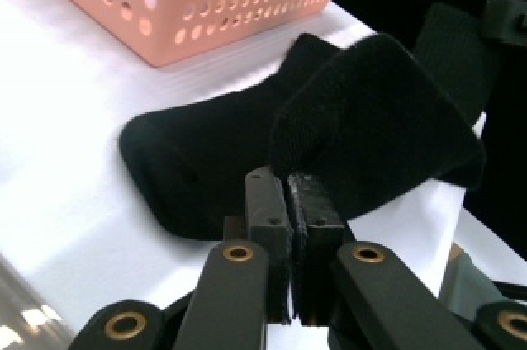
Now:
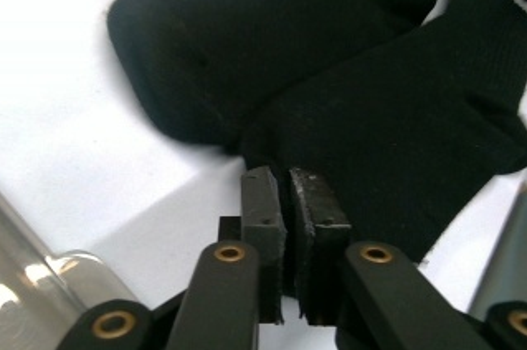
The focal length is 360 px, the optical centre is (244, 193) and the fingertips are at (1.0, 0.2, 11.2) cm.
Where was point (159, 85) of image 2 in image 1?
[167, 195]
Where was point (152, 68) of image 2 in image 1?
[161, 183]
